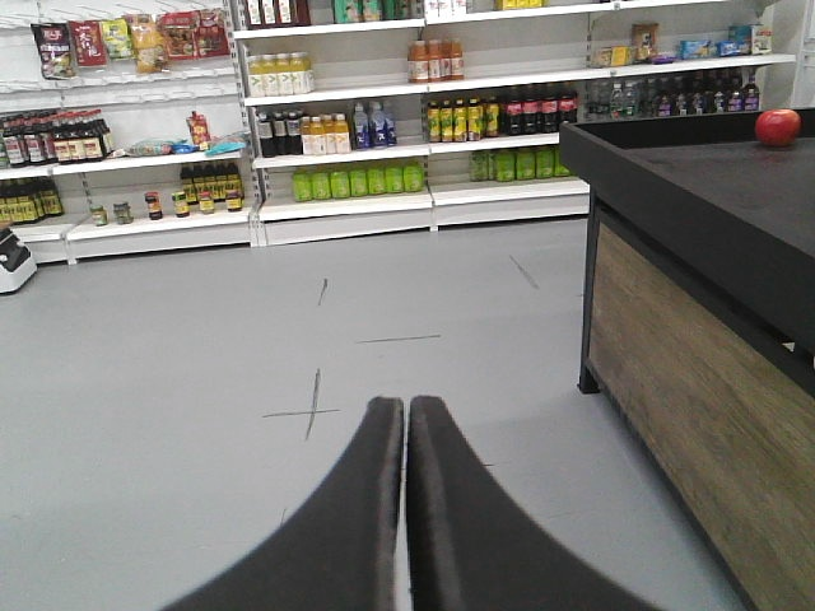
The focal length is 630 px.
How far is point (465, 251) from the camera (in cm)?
292.9
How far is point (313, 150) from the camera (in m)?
3.13
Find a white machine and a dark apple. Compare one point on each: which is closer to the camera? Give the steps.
White machine: pixel (21, 270), depth ~ 291.3 cm
Dark apple: pixel (777, 126), depth ~ 147.7 cm
Compare the depths: 147.7 < 291.3
Answer: dark apple
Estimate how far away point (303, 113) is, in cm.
320.1
